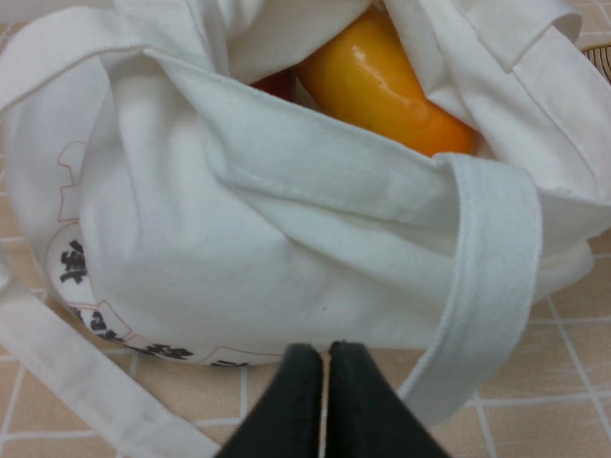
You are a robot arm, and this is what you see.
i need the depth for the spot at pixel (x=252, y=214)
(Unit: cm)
18.3 centimeters
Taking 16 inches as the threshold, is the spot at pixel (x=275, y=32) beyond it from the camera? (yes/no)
No
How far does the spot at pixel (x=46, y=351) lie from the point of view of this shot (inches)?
10.8 inches
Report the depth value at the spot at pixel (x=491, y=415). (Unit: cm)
25.8 centimeters
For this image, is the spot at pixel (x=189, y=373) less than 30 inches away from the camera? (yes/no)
Yes
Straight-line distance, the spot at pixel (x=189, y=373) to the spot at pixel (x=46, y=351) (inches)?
2.4 inches
